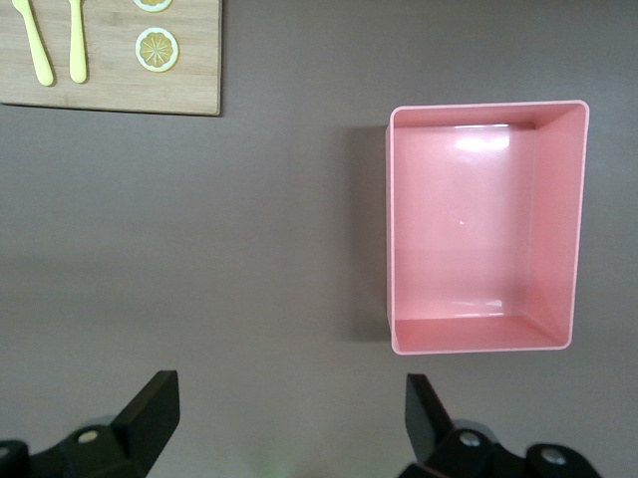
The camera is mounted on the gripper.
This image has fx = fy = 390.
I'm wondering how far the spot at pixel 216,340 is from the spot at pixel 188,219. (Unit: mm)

199 millimetres.

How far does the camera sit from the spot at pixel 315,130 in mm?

568 millimetres.

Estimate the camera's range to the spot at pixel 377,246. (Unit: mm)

595 millimetres.

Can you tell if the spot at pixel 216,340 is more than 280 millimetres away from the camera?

Yep.

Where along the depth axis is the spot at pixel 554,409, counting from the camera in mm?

635 millimetres.

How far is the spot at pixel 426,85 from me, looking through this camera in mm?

554 millimetres.

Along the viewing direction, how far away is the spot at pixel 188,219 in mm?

592 millimetres.

